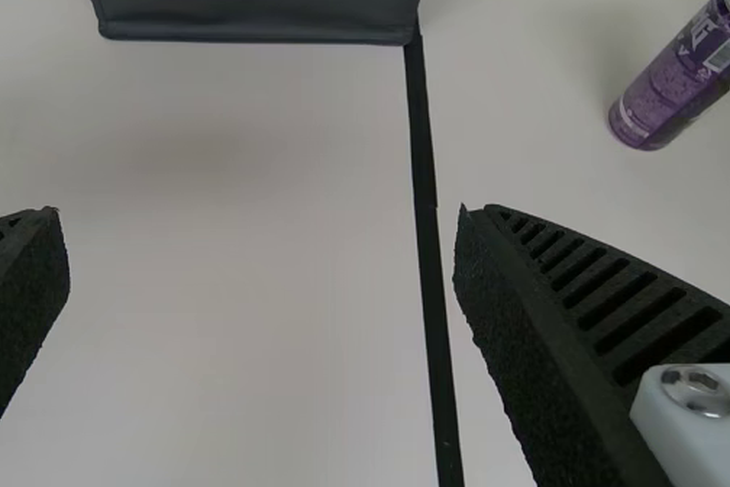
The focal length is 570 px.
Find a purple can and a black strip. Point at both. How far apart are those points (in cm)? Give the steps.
Purple can: pixel (714, 55), depth ≈ 38.9 cm
Black strip: pixel (419, 106), depth ≈ 51.3 cm
Difference in the image plane ≈ 18.1 cm
Depth difference = 51.3 − 38.9 = 12.4 cm
Distance = √(difference in the image plane² + depth difference²) = √(18.1² + 12.4²) = 21.9 cm
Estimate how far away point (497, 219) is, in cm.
10.5
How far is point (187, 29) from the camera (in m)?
0.531
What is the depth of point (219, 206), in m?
0.467
